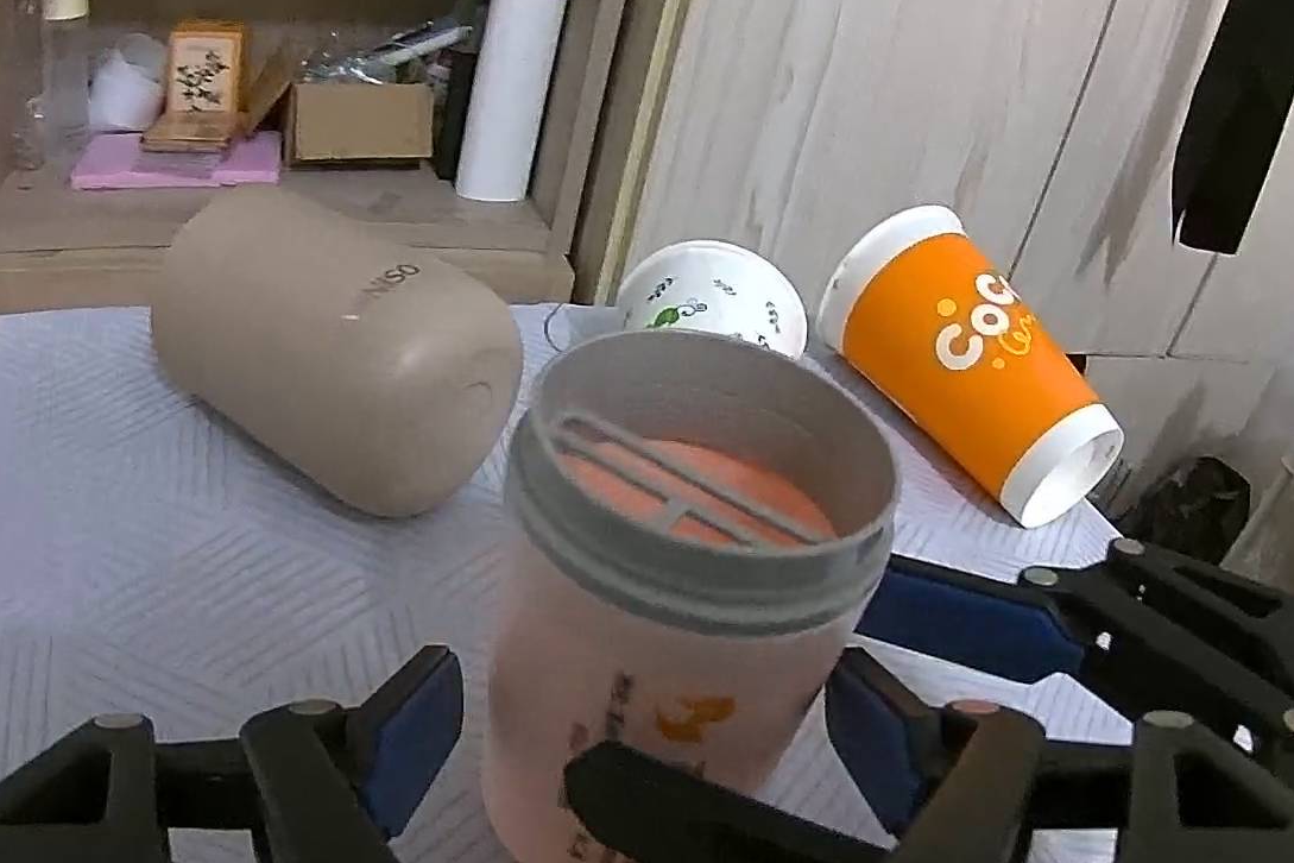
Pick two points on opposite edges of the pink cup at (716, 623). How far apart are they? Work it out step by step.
True size ≈ 5.3 cm
Opposite edges: (503, 606), (852, 635)
Apparent size = sqrt((852 - 503)^2 + (635 - 606)^2) = 350 px
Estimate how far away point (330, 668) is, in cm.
21.3
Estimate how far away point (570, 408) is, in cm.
13.7
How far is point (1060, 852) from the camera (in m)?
0.207
